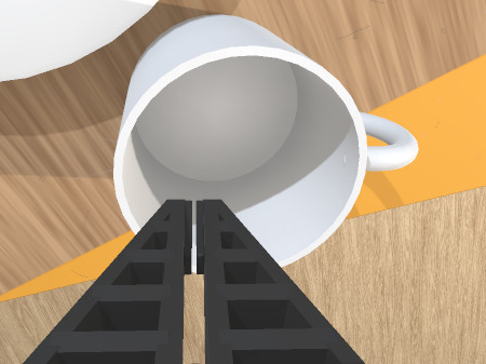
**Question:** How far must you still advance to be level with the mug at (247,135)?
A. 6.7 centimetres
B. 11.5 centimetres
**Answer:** B

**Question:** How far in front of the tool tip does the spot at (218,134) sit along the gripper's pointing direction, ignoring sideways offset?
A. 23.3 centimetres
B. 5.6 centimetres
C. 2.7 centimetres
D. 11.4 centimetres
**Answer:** D

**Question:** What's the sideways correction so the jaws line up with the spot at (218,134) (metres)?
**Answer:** Right by 0.012 metres.

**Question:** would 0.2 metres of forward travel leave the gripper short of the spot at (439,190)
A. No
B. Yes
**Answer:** A

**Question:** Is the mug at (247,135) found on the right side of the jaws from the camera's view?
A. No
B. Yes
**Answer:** B

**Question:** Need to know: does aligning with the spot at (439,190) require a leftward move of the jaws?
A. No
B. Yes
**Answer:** A

